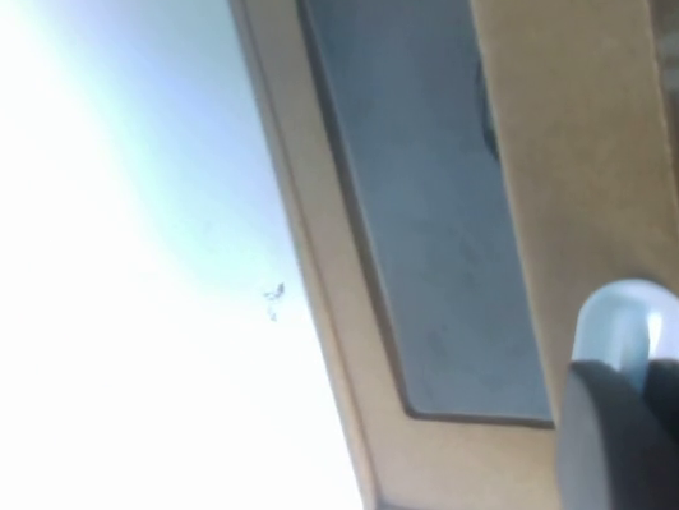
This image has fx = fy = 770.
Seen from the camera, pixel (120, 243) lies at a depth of 0.265 metres.
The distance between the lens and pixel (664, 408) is 0.098 metres.
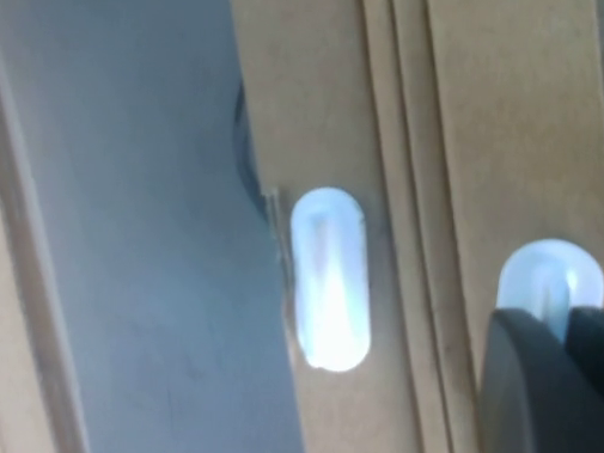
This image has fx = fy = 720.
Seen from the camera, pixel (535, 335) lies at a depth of 0.105 metres.
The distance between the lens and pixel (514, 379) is 0.101 metres.
